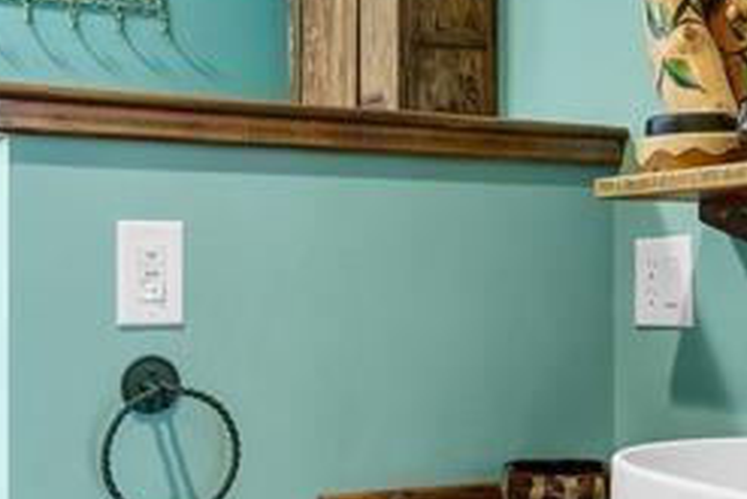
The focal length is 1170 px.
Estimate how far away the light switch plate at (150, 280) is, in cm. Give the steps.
Edges: (149, 219), (148, 328)
Physical span: about 13.0 cm
Span in the image = sqrt((149 - 148)^2 + (328 - 219)^2) = 109 px
Distance from the camera = focal length * physical span / span in the image = 1170 * 13.0 / 109 = 139.5 cm
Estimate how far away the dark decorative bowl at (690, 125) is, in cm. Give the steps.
Edges: (644, 125), (737, 121)
Physical span: about 10.7 cm
Span in the image = sqrt((737 - 644)^2 + (125 - 121)^2) = 93 px
Distance from the camera = focal length * physical span / span in the image = 1170 * 10.7 / 93 = 134.6 cm
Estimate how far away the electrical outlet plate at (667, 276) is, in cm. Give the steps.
Edges: (663, 235), (663, 329)
Physical span: about 12.8 cm
Span in the image = 329 - 235 = 94 px
Distance from the camera = focal length * physical span / span in the image = 1170 * 12.8 / 94 = 159.3 cm
